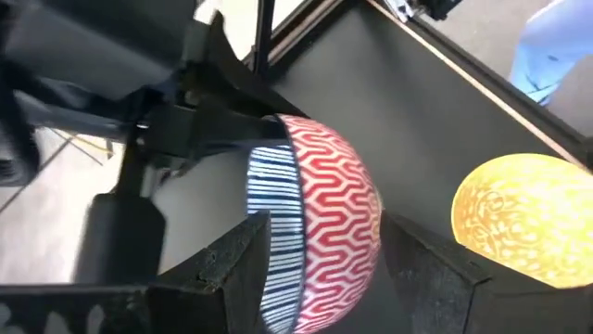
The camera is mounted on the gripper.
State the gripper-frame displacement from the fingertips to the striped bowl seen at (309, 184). 0.6 cm to the left, 0.8 cm up, 1.6 cm forward.
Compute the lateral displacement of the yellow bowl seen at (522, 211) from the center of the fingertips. 21.4 cm to the right.
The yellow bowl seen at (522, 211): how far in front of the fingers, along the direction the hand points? Approx. 17.1 cm.
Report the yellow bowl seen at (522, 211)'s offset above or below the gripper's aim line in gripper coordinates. 8.7 cm down.
